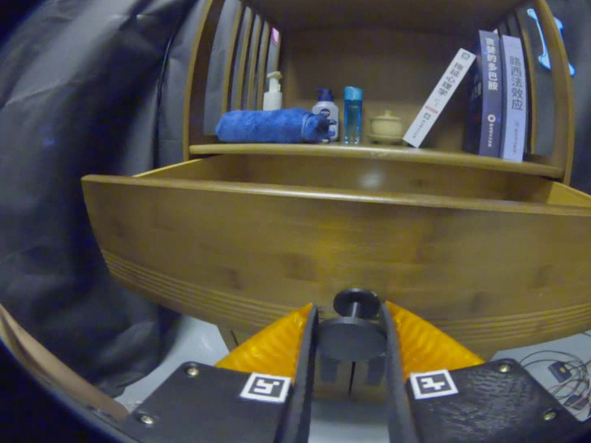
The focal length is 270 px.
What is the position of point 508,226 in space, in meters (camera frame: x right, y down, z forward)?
(0.112, 0.005, 0.109)

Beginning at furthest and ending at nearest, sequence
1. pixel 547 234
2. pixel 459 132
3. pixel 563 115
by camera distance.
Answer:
1. pixel 459 132
2. pixel 563 115
3. pixel 547 234

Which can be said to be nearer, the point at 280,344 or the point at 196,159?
the point at 280,344

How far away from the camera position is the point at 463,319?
136 mm

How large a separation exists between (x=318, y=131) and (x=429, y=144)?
0.319 m

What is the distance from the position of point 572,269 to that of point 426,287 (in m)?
0.113

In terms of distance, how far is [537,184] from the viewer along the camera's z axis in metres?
0.253

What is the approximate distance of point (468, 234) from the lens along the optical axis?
0.118 metres

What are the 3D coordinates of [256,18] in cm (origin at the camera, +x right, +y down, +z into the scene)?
(-12.8, -52.4, 43.1)

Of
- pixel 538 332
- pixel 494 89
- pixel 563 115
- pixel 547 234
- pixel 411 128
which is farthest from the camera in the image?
pixel 411 128

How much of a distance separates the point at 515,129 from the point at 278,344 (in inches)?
16.83

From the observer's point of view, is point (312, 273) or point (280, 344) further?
point (312, 273)

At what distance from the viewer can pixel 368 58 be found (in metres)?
0.522

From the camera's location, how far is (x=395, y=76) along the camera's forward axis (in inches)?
20.41

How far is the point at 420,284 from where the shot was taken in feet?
0.446

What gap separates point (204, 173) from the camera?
1.153ft

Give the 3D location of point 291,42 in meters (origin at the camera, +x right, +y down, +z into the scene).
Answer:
(-0.041, -0.545, 0.562)

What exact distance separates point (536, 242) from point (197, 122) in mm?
437

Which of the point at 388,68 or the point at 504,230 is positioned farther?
the point at 388,68

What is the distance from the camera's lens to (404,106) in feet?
1.767

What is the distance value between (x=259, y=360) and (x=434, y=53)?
29.02 inches

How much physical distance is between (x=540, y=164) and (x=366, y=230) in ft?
1.187

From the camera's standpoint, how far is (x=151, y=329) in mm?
673
